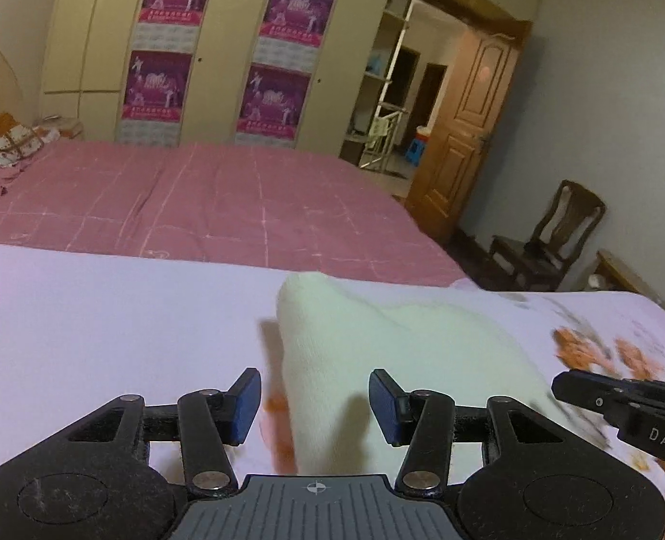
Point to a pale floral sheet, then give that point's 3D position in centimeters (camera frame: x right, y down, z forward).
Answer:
[76,323], at (-17.8, 3.4, 20.2)

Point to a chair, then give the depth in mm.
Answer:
(552, 237), 2137 mm

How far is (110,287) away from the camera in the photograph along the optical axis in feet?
0.795

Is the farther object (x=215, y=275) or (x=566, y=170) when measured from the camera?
(x=566, y=170)

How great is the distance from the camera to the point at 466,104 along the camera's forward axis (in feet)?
9.019

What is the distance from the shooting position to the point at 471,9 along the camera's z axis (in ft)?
7.675

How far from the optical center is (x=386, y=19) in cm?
218.0

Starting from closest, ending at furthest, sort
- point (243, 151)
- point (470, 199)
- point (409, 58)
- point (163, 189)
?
point (163, 189)
point (243, 151)
point (470, 199)
point (409, 58)

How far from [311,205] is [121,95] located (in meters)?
1.537

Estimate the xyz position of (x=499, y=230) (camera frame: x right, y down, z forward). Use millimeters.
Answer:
(1365, -335, 2715)

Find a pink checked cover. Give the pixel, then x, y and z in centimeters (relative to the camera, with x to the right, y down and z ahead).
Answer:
[202, 198], at (-40.5, -22.7, 106.0)

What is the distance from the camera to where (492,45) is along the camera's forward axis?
2.375m

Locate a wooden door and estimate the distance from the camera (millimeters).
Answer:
(469, 141), 2706 millimeters

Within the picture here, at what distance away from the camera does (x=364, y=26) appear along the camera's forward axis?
6.456 ft

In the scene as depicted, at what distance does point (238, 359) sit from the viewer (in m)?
0.231

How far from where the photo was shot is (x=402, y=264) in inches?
44.41

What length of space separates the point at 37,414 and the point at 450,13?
3691 mm

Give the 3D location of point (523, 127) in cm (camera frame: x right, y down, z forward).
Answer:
(153.1, -116.8, 243.6)

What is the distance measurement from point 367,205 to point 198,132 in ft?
4.296

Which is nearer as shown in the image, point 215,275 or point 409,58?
point 215,275

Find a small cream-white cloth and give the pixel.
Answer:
[393, 343]

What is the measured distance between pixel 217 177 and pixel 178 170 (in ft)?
0.540
